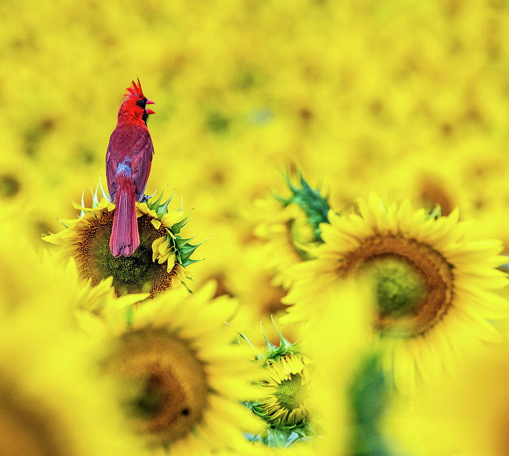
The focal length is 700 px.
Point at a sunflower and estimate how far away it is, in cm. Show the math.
Location: (145, 259)
Opposite edges: (44, 236), (195, 261)
Span in pixels = sqrt((195 - 44)^2 + (261 - 236)^2) = 153 px
Physical span ≈ 18.0 cm
Distance = focal length * physical span / span in pixels = 700 * 18.0 / 153 = 82.4 cm
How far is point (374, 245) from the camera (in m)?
0.827
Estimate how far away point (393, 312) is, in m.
0.776
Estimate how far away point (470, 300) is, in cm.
81.9
